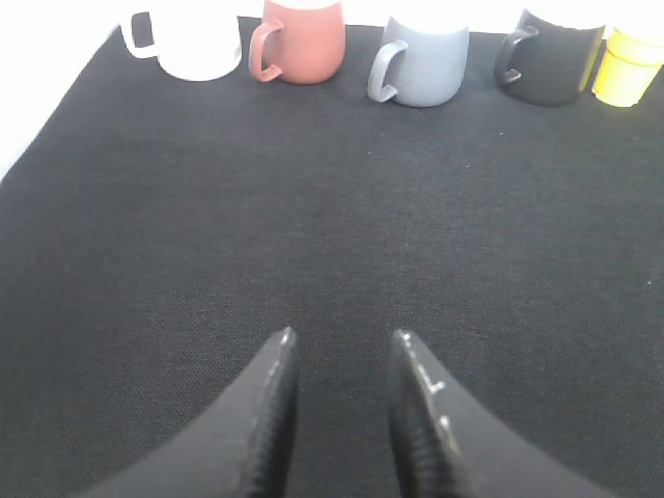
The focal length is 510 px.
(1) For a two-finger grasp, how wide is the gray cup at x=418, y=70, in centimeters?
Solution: 9.0 centimeters
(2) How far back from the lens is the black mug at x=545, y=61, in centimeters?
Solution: 51.6 centimeters
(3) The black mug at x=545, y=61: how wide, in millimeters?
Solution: 97 millimeters
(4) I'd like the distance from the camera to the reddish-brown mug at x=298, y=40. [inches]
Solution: 20.4 inches
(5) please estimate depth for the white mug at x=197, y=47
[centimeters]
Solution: 53.0 centimeters
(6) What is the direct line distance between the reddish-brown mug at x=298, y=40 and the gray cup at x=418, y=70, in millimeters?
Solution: 125 millimeters
